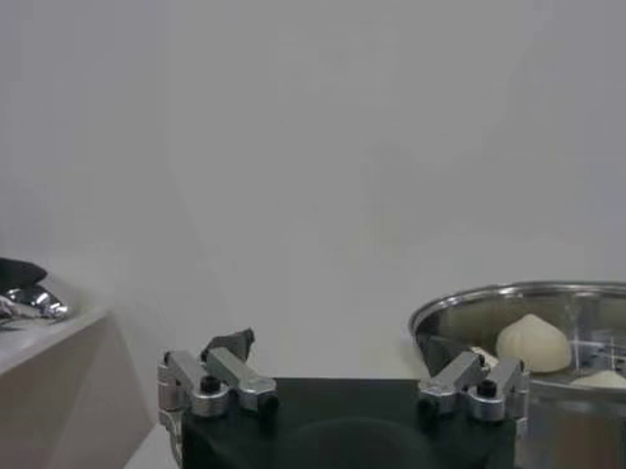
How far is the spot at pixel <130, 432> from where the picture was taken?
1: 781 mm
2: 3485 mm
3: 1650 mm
1: 781 mm
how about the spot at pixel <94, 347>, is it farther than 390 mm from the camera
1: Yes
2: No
1: Yes
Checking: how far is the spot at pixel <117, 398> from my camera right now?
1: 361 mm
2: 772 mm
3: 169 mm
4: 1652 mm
2: 772 mm
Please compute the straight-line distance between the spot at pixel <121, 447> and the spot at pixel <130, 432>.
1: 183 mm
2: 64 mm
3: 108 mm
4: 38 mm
4: 38 mm
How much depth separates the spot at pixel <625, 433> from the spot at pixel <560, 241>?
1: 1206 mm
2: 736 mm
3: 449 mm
3: 449 mm
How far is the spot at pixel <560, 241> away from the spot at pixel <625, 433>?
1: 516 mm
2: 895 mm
1: 516 mm
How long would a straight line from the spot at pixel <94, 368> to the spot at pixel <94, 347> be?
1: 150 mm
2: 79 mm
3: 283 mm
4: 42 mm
4: 42 mm
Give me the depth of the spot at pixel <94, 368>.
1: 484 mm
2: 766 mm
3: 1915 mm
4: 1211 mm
2: 766 mm
